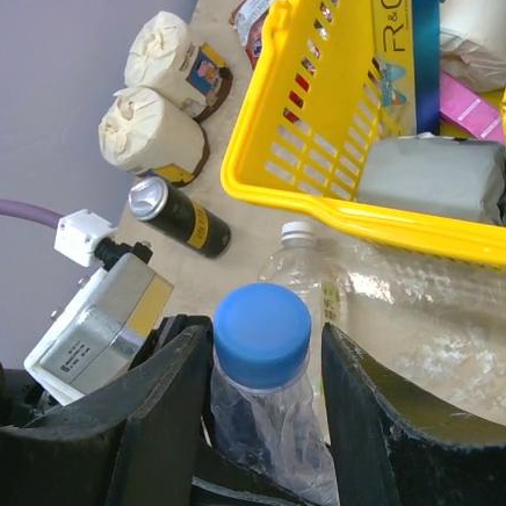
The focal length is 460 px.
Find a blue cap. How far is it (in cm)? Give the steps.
Position in the image: (262, 320)
Endpoints: (262, 283), (262, 389)
Span in the image = 389 − 283 = 106 px
Physical span ≈ 3.4 cm
Distance = focal length × physical span / span in the image = 460 × 3.4 / 106 = 14.8 cm
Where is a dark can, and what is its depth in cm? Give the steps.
Position in the image: (159, 204)
Endpoints: (168, 235), (191, 200)
Span in the image = √((191 − 168)² + (235 − 200)²) = 42 px
Physical span ≈ 5.1 cm
Distance = focal length × physical span / span in the image = 460 × 5.1 / 42 = 55.9 cm
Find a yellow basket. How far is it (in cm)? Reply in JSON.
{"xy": [324, 117], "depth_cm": 41.1}
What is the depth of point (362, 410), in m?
0.08
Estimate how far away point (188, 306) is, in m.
0.65
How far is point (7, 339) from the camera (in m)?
0.68
